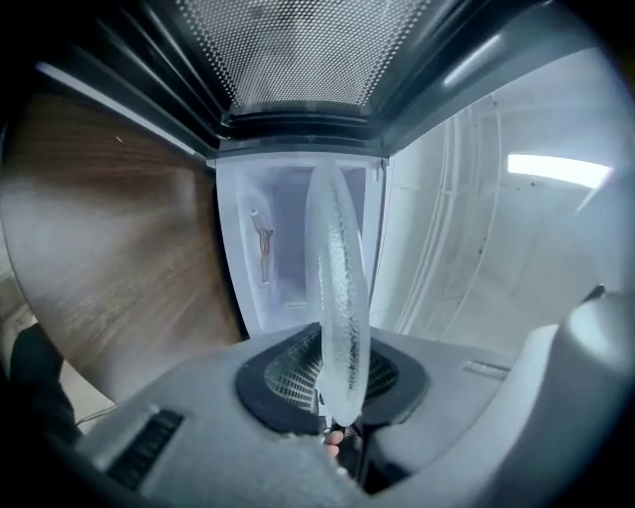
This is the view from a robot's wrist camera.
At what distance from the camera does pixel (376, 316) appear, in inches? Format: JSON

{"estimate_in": 116.8}

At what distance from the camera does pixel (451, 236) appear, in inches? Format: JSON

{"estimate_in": 80.3}

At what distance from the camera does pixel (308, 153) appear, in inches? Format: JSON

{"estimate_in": 6.7}

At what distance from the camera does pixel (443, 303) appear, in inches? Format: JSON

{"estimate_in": 88.2}

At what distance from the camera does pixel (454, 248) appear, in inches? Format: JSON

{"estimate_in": 79.0}

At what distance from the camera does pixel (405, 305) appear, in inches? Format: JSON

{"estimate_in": 96.5}

